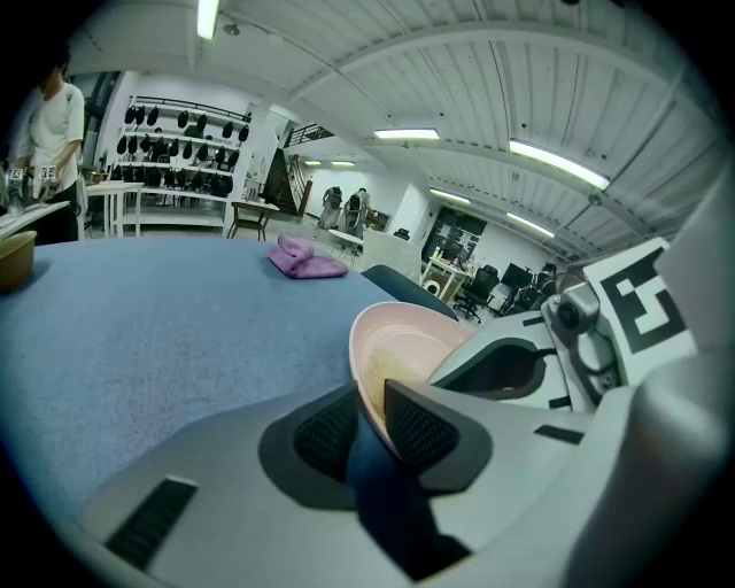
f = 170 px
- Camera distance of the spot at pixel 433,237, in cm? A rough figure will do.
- About 495 centimeters.
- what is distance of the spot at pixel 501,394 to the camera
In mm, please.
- Approximately 87 millimeters.
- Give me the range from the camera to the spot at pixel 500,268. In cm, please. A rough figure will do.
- The camera is 413 centimeters from the spot at pixel 500,268.
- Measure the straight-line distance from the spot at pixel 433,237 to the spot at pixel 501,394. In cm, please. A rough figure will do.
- Looks like 554 centimeters.
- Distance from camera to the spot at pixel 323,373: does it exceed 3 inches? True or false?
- True
